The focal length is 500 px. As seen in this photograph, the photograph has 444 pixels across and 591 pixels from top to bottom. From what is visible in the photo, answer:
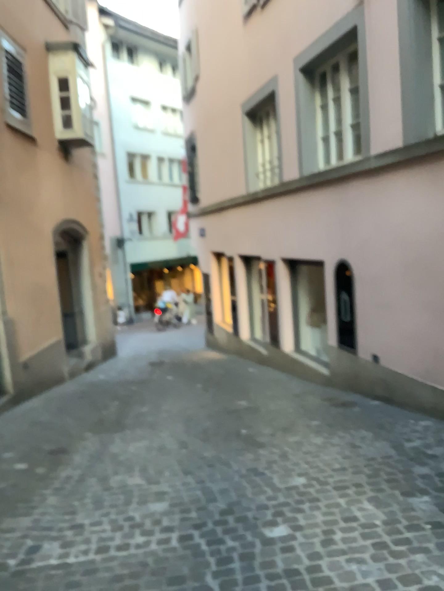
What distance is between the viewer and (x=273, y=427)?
4.62m

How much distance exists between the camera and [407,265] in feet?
15.2

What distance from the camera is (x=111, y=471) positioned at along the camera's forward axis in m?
3.89

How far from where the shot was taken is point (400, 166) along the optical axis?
14.7 feet

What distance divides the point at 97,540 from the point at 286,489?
3.86 feet

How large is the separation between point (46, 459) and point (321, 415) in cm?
254

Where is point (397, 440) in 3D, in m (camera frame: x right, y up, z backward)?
(1.37, -1.18, -3.88)

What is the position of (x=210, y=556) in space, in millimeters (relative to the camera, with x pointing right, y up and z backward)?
(-52, -1321, -2469)

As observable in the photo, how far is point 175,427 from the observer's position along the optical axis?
4941 millimetres

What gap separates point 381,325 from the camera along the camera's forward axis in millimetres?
4938

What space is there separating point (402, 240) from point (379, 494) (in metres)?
2.47

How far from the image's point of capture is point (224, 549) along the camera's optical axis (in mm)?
2516

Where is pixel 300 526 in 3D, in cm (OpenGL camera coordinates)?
(42, -126, -265)

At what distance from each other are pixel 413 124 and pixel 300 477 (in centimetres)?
309

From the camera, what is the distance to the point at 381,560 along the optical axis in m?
2.25

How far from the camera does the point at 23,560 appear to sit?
105 inches

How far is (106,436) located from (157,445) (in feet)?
2.26
